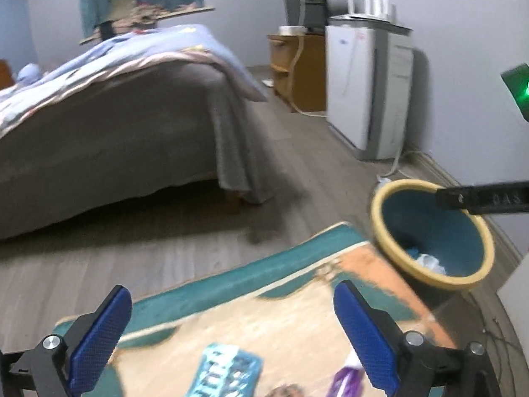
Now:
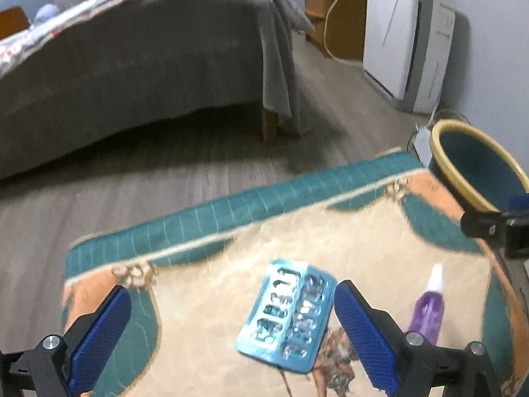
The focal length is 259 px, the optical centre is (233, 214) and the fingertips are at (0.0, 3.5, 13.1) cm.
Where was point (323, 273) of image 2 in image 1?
[249, 355]
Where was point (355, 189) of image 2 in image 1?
[285, 276]
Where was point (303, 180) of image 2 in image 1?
[238, 272]
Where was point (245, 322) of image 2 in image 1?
[186, 393]
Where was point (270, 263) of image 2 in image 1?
[207, 347]
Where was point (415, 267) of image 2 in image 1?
[337, 344]
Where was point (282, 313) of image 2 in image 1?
[215, 386]
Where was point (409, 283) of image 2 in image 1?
[329, 359]
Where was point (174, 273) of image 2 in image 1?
[134, 353]
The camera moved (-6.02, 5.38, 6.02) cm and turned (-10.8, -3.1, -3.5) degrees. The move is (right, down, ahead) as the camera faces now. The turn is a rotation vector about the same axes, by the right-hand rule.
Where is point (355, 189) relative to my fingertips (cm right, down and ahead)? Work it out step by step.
In image 1: (285, 276)
Lens distortion: too large to triangulate
Estimated depth ≈ 28.6 cm
Right of the camera ≈ 14.6 cm
Down from the camera ≈ -3.1 cm
Offset = (right, down, depth) − fingertips = (14.6, -3.1, 28.6) − (0.0, 3.5, 13.1) = (14.6, -6.6, 15.5) cm
Between the fingers? no
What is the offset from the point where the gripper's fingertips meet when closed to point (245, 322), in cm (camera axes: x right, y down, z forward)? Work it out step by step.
In image 1: (186, 393)
Lens distortion: too large to triangulate
Estimated depth ≈ 21.8 cm
Right of the camera ≈ 1.0 cm
Down from the camera ≈ 9.6 cm
Offset = (right, down, depth) − fingertips = (1.0, 9.6, 21.8) − (0.0, 3.5, 13.1) = (1.0, 6.1, 8.7) cm
Between the fingers? no
